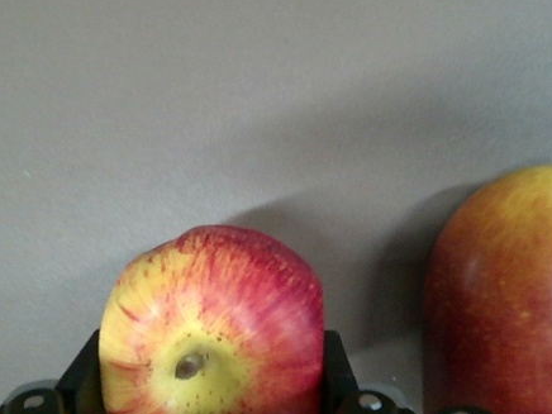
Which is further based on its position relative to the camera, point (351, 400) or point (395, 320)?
point (395, 320)

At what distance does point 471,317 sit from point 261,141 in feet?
0.34

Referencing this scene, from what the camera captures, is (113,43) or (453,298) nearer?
(453,298)

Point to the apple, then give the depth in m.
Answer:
[212,348], 0.128 m

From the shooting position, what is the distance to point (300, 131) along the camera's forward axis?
0.21 m

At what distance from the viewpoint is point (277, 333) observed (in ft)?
0.42

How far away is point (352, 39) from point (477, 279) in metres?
0.11

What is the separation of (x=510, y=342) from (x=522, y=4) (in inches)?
5.29

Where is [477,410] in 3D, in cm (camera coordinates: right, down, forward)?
(4.4, 4.4, 11.2)

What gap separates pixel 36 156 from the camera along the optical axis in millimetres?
217

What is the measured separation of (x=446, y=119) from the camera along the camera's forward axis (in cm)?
20.4

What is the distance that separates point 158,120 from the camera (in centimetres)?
21.2

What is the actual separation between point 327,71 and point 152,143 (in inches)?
3.22

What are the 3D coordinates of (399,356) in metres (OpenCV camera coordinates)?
(0.051, 0.062, 0.209)

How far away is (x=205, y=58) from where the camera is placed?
0.21 metres

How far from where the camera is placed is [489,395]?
156mm

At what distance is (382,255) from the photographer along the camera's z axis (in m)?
0.21
